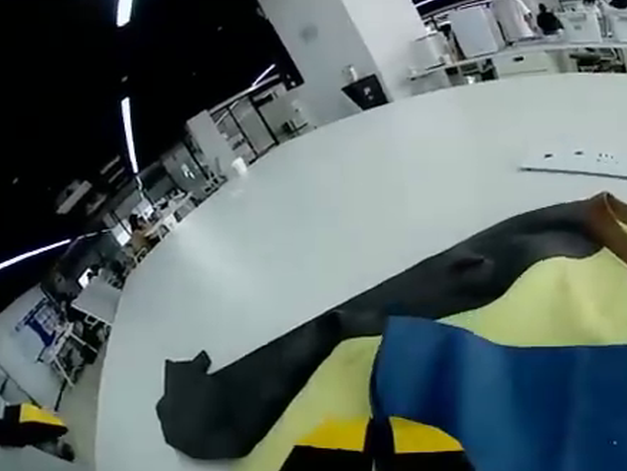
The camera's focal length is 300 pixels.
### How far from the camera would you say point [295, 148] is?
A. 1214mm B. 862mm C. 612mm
A.

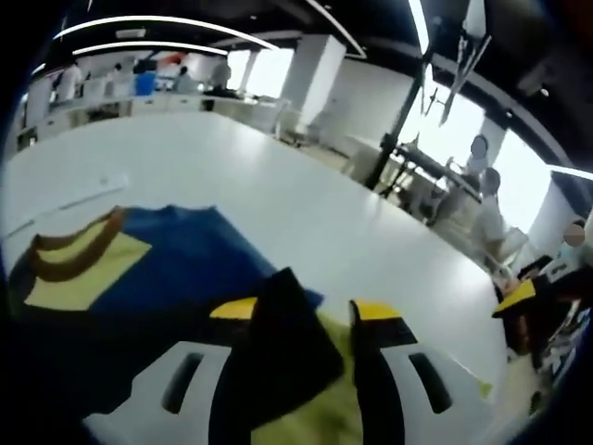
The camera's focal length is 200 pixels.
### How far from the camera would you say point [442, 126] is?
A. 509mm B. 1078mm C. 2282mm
B.

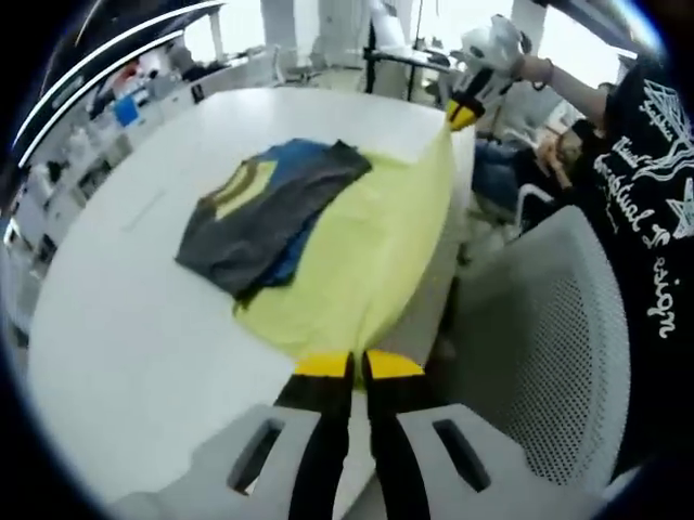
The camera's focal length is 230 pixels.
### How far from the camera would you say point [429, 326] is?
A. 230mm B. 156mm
A.

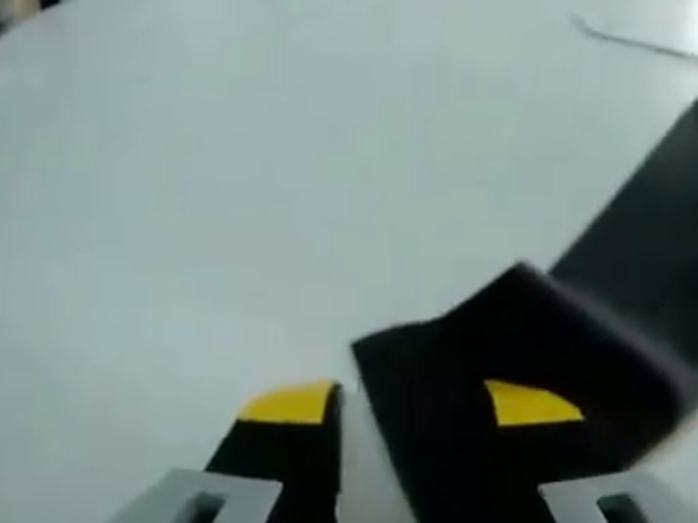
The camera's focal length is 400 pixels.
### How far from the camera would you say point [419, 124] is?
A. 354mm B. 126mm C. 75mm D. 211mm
D.

